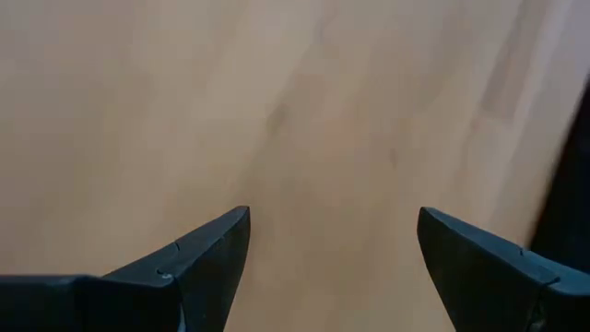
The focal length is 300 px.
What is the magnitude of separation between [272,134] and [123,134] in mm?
88

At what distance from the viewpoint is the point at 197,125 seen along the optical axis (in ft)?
0.606

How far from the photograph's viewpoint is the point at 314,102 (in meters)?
0.203

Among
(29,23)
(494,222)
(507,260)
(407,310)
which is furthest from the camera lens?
(494,222)

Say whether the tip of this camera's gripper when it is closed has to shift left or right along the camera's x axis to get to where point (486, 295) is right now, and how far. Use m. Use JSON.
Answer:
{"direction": "right", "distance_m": 0.031}

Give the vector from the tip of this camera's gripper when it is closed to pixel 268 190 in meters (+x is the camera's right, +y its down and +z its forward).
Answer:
(-0.029, -0.005, 0.087)

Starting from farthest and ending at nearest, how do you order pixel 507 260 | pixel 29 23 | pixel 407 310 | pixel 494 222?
pixel 494 222 → pixel 407 310 → pixel 29 23 → pixel 507 260

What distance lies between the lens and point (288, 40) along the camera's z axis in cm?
19.8

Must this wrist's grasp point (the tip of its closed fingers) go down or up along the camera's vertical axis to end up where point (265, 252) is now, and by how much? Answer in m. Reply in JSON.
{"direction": "down", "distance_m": 0.036}

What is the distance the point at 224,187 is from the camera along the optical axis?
18.9cm

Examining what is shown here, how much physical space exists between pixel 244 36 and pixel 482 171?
0.209m

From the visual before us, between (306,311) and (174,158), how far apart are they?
5.26 inches

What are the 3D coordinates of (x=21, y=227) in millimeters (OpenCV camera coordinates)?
(-151, 32, 162)

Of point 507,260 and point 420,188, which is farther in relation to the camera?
point 420,188

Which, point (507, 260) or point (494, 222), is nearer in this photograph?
point (507, 260)

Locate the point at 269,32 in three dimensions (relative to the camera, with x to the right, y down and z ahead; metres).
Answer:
(-0.018, -0.089, 0.195)

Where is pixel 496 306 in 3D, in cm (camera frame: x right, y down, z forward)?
(4.1, 2.8, 6.1)

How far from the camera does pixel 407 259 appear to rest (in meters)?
0.223

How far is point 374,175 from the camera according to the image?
0.215 metres

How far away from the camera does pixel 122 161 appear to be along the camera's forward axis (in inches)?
6.86

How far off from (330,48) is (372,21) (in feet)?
0.130

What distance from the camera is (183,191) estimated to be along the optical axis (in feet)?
0.601

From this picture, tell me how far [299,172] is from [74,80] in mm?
142

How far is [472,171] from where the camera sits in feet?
0.780

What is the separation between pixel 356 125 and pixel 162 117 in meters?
0.127

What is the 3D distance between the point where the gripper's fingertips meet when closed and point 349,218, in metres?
0.106

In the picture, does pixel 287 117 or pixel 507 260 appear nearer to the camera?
pixel 507 260
